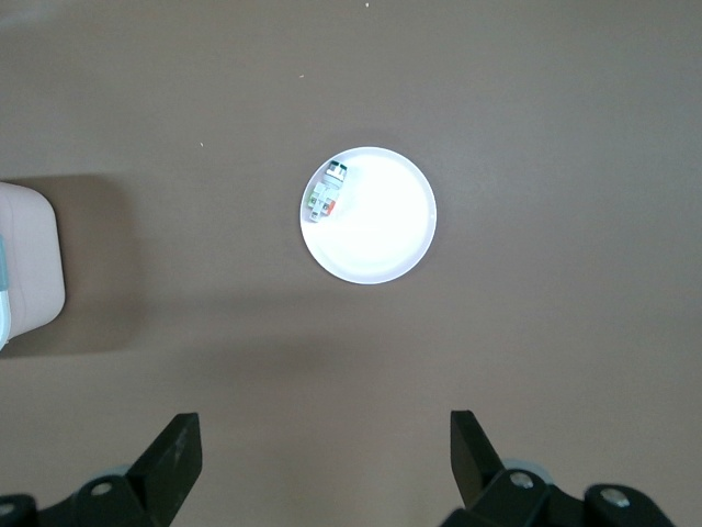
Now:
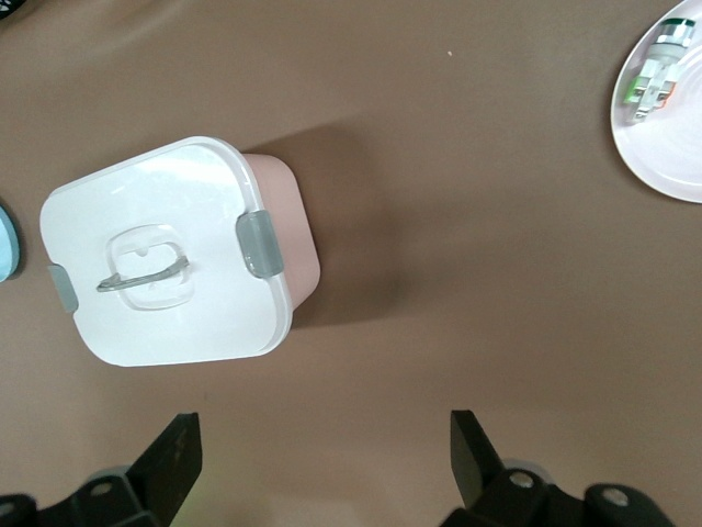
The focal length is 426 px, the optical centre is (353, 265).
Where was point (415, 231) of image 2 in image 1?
[158, 276]
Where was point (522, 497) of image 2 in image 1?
on the gripper
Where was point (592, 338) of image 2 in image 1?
[285, 376]
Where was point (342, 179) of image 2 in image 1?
[101, 223]
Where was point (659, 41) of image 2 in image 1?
[327, 172]
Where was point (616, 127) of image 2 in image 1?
[303, 222]
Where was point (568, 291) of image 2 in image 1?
[270, 337]
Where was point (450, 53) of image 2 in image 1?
[201, 144]
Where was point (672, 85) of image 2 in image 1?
[333, 202]
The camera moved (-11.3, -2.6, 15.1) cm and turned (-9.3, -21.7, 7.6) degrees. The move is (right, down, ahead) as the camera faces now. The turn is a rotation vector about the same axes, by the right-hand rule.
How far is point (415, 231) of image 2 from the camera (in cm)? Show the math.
In image 1: (158, 276)
Lens distortion: small
Corrected for the turn = (158, 276) rotated by (9.3, 21.7, -7.6) degrees = (329, 221)
Shift in x = 329 - 415 = -86 px
Pixels from centre = 329 - 353 = -24 px
Depth = (focal length * move right - pixels from centre * move ahead) / shift = (426 * (-11.3) - (-24) * 15.1) / (-86) = (-4813.8 - (-362.4)) / (-86) = -4451.4 / (-86) = 51.8 cm
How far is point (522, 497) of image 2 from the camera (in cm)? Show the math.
In image 1: it moves with the camera, so can't triangulate
Depth by eye ≈ 9.7 cm
